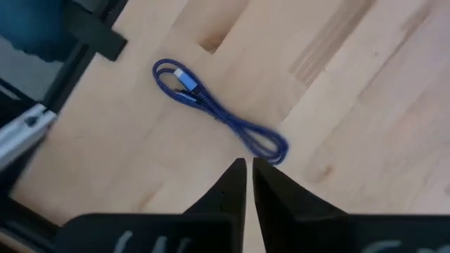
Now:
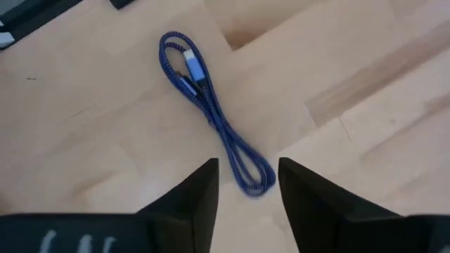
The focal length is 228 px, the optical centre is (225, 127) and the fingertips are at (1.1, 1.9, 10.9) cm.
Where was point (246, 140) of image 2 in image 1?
[251, 120]
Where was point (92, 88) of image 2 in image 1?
[119, 127]
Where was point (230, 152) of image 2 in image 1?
[242, 135]
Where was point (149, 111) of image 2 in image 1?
[167, 128]
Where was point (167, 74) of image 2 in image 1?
[168, 94]
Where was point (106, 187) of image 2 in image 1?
[159, 195]
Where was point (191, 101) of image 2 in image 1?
[194, 107]
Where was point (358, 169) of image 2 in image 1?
[360, 109]
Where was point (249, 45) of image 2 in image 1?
[223, 42]
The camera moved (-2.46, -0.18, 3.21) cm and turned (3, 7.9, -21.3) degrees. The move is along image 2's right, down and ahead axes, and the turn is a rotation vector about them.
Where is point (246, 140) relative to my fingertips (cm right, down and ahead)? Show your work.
In image 1: (251, 120)
Lens distortion: small
Corrected for the turn = (251, 120) rotated by (-3, -7.9, 21.3) degrees = (219, 136)
Disparity in x = 219 - 246 = -27 px
Pixels from centre = 219 - 225 = -6 px
Depth = (focal length · move right - pixels from centre · move ahead) / disparity = (228 · (-2.46) - (-6) · 3.21) / (-27) = (-560.88 - (-19.26)) / (-27) = -541.62 / (-27) = 20.1 cm
Right of the camera = (x - centre x) · depth / focal length = (246 - 225) · 20.1 / 228 = 1.9 cm
Down from the camera = (y - centre y) · depth / focal length = (140 - 127) · 20.1 / 228 = 1.1 cm
From the fingertips = (right, down, depth) - fingertips = (1.9, 1.1, 20.1) - (1.1, 1.9, 10.9) = (0.8, -0.8, 9.2) cm
Would the fingertips close on that exact spot? no
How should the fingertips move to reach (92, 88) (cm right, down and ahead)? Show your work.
In image 1: (119, 127)
Lens distortion: small
Corrected for the turn = (119, 127) rotated by (-3, -7.9, 21.3) degrees = (85, 92)
Disparity in x = 85 - 92 = -7 px, too small to triangulate
Depth by eye ≈ 18.0 cm
Right of the camera = (x - centre x) · depth / focal length = (92 - 225) · 18.0 / 228 = -10.5 cm
Down from the camera = (y - centre y) · depth / focal length = (88 - 127) · 18.0 / 228 = -3.1 cm
From the fingertips = (right, down, depth) - fingertips = (-10.5, -3.1, 18.0) - (1.1, 1.9, 10.9) = (-11.6, -5.0, 7.1) cm
Would the fingertips close on that exact spot? no
